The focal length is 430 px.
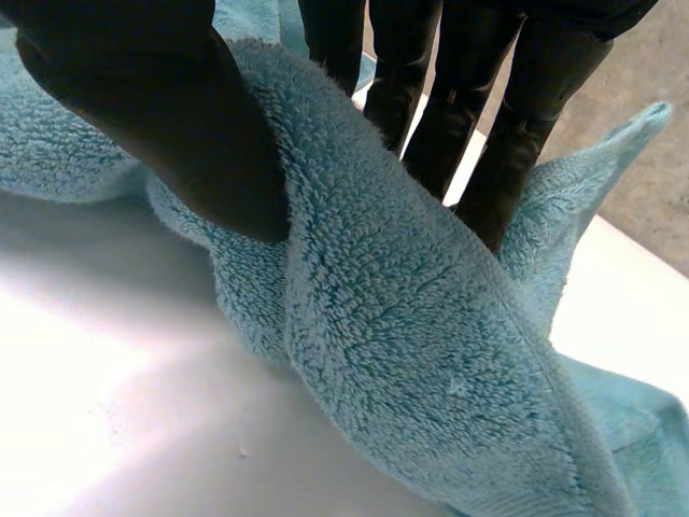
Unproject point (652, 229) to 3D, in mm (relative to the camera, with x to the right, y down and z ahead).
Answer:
(422, -34, 568)

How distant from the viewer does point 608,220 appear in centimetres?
59.9

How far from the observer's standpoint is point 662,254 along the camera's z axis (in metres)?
0.564

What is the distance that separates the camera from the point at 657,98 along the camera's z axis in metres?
0.538

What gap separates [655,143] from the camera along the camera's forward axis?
54.7cm

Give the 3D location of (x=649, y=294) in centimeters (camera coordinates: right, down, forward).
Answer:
(35.9, 4.6, 48.8)

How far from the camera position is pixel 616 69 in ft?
1.835

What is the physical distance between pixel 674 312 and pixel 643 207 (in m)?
0.164

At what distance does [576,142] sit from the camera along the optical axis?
608mm

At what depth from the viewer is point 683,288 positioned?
0.524 m

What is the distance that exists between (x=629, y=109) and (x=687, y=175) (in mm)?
111

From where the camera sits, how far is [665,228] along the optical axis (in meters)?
0.559

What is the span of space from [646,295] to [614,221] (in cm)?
15.0
